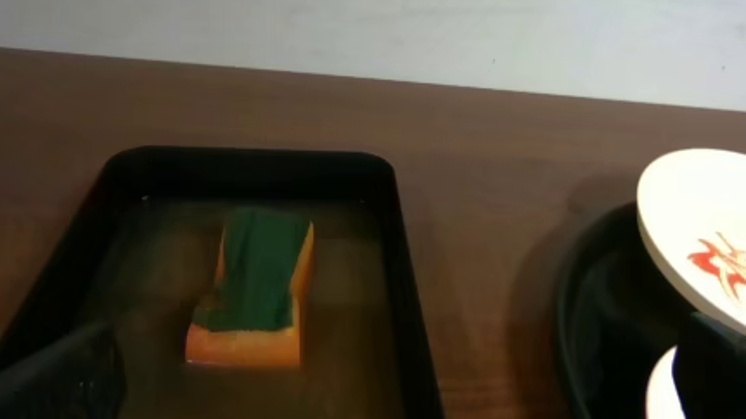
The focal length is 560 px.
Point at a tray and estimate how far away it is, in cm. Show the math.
Position in the image: (350, 407)
Opposite edges: (25, 302), (418, 302)
Size in pixels = 418 − 25 = 393 px
Actual size ≈ 19.1 cm
Distance from the camera = focal length × actual size / size in pixels = 560 × 19.1 / 393 = 27.2 cm
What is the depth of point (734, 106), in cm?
66.4
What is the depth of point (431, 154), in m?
0.493
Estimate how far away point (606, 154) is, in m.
0.531
